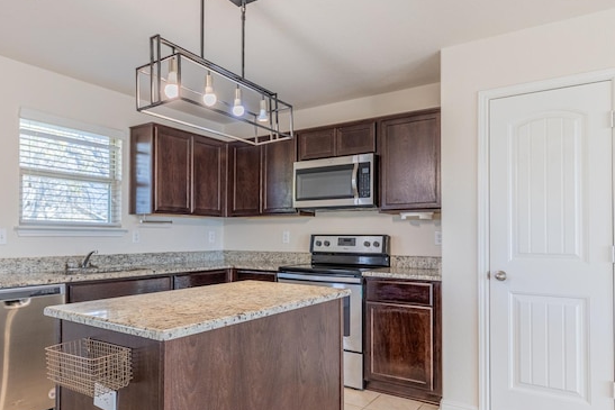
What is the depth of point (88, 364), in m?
1.470
